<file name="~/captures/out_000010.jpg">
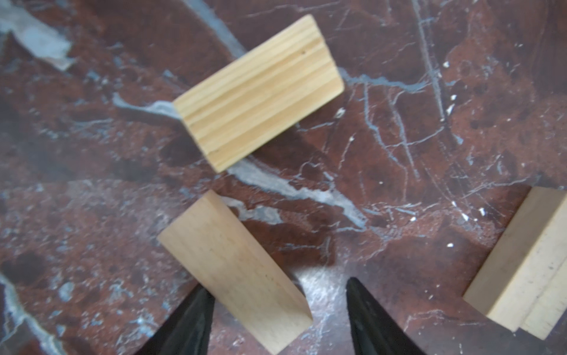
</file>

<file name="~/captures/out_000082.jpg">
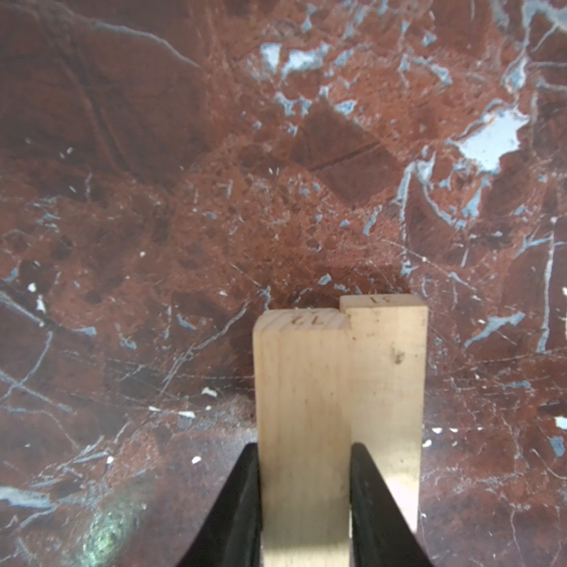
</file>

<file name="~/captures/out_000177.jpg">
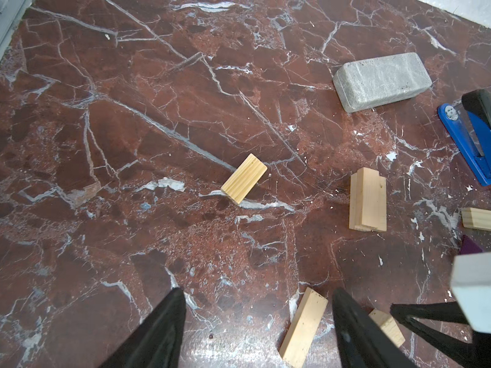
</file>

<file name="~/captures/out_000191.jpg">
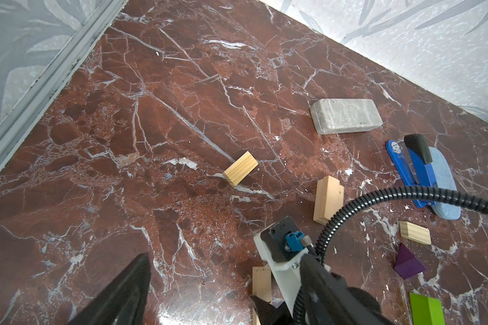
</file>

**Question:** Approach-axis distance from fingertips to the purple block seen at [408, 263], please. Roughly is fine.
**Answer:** 0.16 metres or so.

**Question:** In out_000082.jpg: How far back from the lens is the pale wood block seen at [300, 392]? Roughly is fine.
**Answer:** The camera is 0.08 metres from the pale wood block seen at [300, 392].

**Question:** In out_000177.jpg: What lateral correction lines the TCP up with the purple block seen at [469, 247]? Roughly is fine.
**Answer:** Looks like 0.32 metres to the right.

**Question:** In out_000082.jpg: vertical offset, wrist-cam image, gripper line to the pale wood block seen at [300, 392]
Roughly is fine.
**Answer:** Moving 0.03 metres up aligns it.

